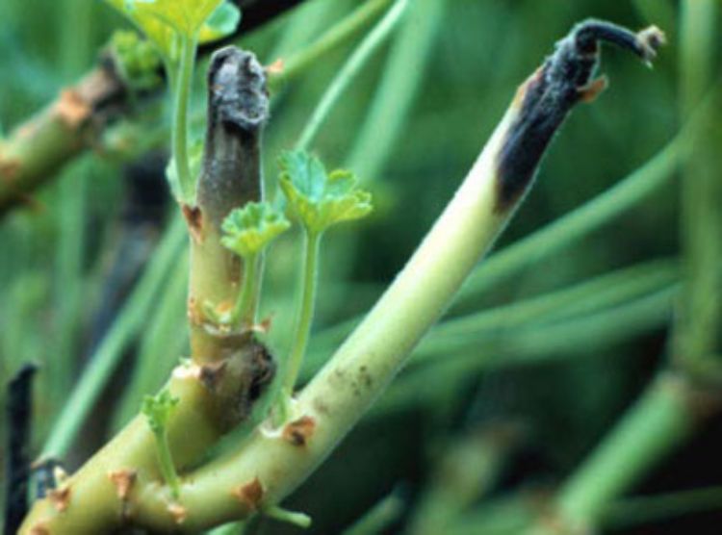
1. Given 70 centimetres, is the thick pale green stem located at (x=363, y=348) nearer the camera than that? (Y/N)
Y
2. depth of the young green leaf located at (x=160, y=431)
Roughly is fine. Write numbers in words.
Thirty-one centimetres
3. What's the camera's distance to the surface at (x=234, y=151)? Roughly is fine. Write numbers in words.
Thirty-one centimetres
